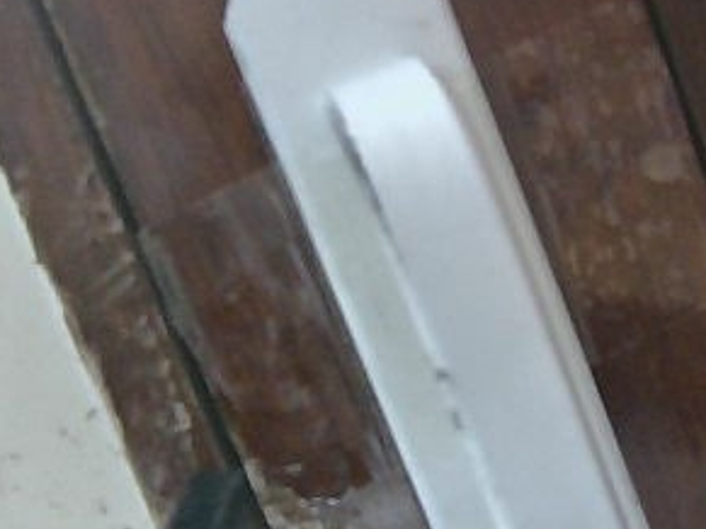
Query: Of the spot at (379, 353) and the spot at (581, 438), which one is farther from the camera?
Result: spot at (379, 353)
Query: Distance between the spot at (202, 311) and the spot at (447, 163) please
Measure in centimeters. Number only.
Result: 4.9
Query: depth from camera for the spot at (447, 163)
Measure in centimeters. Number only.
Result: 12.7
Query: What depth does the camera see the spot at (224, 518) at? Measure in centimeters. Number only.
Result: 12.9
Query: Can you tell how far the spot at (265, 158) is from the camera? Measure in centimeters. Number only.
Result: 15.8
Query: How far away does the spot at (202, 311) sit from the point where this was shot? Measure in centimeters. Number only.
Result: 16.1
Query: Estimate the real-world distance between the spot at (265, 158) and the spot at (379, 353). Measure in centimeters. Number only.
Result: 3.1
